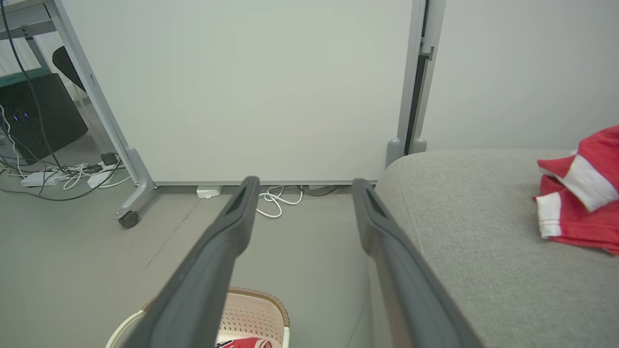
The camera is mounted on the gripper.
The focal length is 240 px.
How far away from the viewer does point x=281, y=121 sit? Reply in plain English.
The depth of point x=281, y=121 is 29.4 inches.
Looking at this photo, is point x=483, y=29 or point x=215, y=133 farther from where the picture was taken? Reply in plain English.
Between point x=483, y=29 and point x=215, y=133, the object deeper in the scene is point x=215, y=133.
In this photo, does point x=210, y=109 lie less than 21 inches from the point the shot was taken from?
no
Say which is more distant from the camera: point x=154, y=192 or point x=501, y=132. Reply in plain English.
Of point x=154, y=192 and point x=501, y=132, the one with the larger depth is point x=154, y=192.
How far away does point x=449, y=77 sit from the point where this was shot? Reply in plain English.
The z-distance from the camera to point x=449, y=77 is 24.3 inches.
